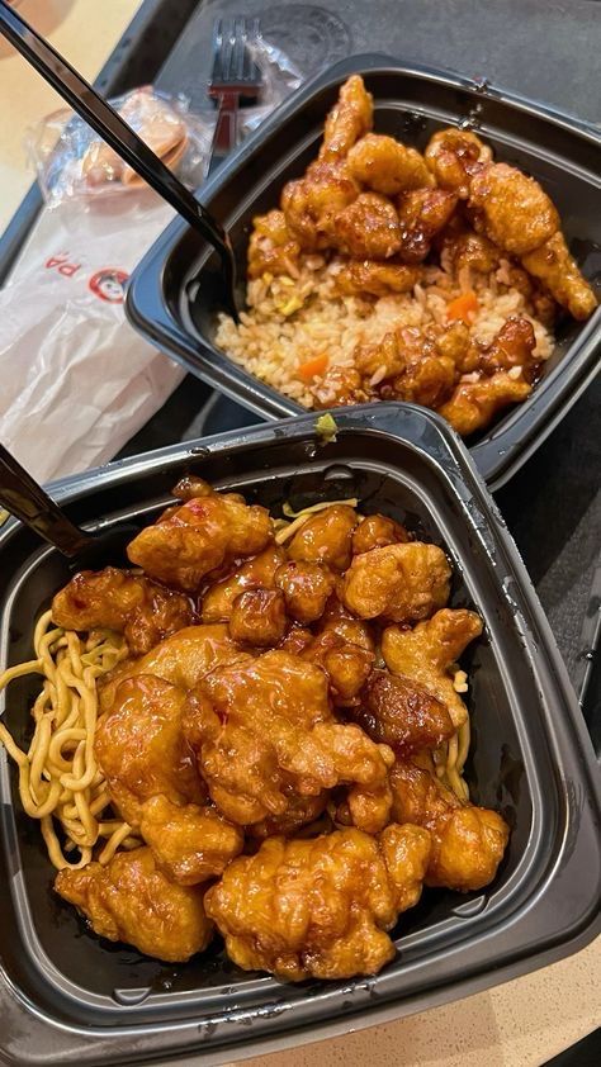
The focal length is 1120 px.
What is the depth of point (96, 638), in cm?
38.0
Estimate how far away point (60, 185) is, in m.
0.536
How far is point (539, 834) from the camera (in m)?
0.326
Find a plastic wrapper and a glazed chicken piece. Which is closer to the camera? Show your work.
Plastic wrapper: pixel (155, 126), depth ≈ 53.2 cm
Glazed chicken piece: pixel (320, 901), depth ≈ 31.5 cm
Comparison: 31.5 < 53.2
Closer: glazed chicken piece
